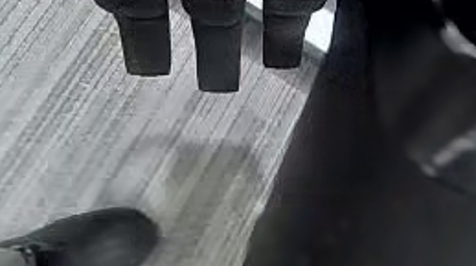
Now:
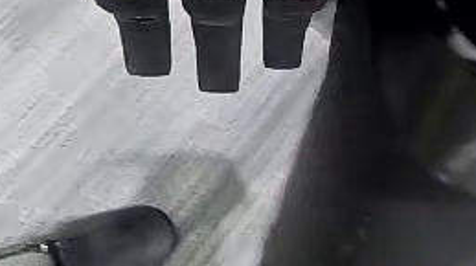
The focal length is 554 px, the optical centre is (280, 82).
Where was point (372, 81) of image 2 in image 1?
on the gripper
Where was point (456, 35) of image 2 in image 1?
on the gripper
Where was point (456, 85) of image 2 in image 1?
on the gripper
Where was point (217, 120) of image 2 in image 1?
out of view
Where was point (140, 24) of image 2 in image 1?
on the gripper
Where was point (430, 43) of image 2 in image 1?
on the gripper
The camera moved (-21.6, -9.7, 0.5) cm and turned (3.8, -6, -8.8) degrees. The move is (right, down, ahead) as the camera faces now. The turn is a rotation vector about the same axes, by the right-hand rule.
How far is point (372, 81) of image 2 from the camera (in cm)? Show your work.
In image 1: it moves with the camera, so can't triangulate
Depth ≈ 6.7 cm
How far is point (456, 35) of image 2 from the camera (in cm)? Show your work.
In image 1: it moves with the camera, so can't triangulate
Depth ≈ 6.3 cm
